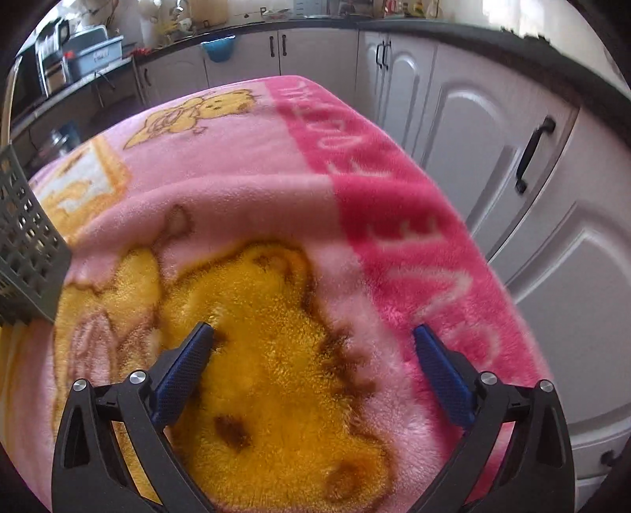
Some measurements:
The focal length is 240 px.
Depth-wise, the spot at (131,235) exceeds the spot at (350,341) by 0.03 m.
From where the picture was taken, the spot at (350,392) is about 0.09 m away.
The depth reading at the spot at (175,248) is 0.13 m.
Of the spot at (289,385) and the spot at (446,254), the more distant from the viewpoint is the spot at (446,254).
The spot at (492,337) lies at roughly 0.10 m from the camera.
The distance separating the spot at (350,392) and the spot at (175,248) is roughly 0.13 m.
